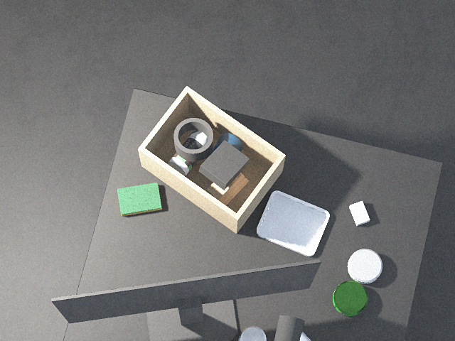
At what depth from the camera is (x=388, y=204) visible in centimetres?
335.6

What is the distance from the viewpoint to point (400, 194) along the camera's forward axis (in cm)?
336.3

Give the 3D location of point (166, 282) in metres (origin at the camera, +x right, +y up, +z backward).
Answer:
(-0.131, -0.238, -2.806)

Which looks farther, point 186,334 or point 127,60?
point 127,60

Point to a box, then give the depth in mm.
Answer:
(224, 165), 3212 mm

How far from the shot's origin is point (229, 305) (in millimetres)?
3279

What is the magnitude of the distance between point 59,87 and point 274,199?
1.228 m

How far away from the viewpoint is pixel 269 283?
3.001 metres

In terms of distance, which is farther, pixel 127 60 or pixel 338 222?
pixel 127 60

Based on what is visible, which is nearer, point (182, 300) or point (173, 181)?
point (182, 300)

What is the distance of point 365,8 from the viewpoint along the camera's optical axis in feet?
14.426

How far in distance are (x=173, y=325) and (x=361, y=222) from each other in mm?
538

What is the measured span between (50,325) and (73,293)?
0.124 metres

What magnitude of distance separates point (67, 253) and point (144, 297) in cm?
130.5

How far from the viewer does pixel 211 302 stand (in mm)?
3147

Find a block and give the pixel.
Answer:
[359, 213]

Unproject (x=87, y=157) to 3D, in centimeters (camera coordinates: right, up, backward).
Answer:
(-45.4, 4.3, -426.3)

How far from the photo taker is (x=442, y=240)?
13.807 feet

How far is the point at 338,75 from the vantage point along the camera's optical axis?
4339 millimetres
